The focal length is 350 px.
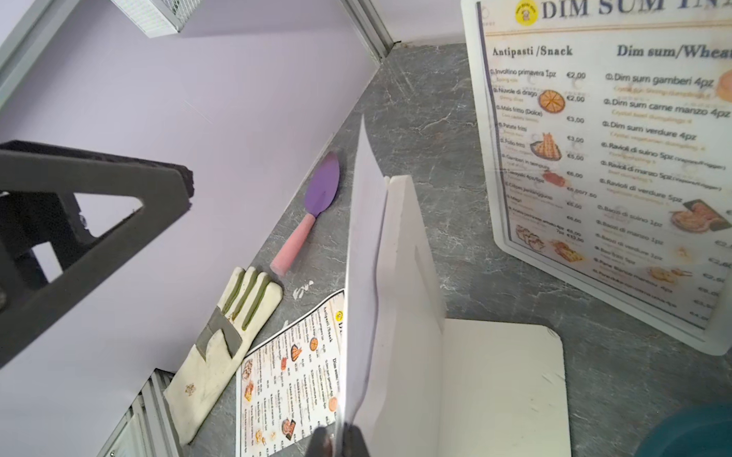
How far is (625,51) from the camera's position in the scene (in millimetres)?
180

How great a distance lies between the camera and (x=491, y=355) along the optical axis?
306 mm

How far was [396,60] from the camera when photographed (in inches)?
24.85

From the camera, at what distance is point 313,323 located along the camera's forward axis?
1.447 ft

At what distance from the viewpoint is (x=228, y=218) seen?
597 millimetres

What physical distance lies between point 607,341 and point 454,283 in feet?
0.424

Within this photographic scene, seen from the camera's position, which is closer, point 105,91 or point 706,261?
point 706,261

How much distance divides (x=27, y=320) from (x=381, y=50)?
2.266 ft

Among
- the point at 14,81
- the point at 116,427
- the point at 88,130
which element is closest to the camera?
the point at 14,81

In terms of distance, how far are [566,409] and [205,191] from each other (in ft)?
1.776

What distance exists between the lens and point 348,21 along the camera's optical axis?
2.123ft

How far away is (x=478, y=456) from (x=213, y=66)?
1.871 feet

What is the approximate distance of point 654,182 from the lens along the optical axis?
207 millimetres

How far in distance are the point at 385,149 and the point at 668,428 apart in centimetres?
42.3

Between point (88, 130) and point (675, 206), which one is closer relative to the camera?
point (675, 206)

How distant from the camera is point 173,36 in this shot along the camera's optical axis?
1.587 ft

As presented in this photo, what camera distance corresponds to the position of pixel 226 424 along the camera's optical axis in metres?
0.438

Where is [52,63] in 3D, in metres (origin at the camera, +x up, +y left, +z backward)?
(0.192, 0.393, -0.408)

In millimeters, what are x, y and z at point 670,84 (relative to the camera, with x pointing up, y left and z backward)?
(59, -135, -174)

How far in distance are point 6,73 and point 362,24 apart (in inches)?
20.62

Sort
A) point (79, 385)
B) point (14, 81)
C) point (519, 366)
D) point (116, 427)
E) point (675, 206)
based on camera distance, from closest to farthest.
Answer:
point (675, 206)
point (519, 366)
point (14, 81)
point (79, 385)
point (116, 427)

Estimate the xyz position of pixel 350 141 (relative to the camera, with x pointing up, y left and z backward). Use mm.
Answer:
(135, 29, -595)

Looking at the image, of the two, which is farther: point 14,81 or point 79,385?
point 79,385
